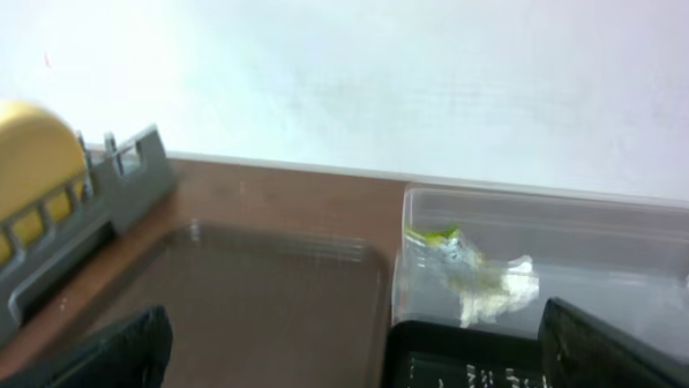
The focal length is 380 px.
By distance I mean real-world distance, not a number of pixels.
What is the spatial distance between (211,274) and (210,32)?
392 mm

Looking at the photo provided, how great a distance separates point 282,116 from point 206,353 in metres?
0.411

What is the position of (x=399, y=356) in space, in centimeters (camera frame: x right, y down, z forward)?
(5.0, 14.8, 33.8)

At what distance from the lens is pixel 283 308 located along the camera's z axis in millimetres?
393

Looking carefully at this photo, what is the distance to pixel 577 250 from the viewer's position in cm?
40.5

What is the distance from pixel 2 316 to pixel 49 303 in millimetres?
47

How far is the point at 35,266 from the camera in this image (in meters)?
0.388

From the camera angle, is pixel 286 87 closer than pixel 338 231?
No

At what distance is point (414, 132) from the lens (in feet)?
2.006

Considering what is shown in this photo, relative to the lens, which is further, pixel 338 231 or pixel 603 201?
pixel 603 201

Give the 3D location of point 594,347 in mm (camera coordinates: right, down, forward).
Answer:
(49, 30, 72)

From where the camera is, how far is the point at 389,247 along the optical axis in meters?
0.487

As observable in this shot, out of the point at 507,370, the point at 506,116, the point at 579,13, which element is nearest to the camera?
the point at 507,370

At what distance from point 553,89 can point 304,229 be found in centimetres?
41.3

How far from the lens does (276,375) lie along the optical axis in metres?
0.326

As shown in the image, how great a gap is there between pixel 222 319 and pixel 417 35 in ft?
1.495

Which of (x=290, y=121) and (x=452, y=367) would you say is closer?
(x=452, y=367)

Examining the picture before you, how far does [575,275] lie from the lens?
0.419 meters

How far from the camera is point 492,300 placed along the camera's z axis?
1.173ft

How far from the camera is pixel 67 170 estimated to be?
0.423m

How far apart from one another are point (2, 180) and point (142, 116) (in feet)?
1.235

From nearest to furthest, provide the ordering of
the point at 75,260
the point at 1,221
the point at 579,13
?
the point at 1,221
the point at 75,260
the point at 579,13

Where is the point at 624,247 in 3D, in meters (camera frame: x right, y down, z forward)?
(0.302, 0.058, 0.396)
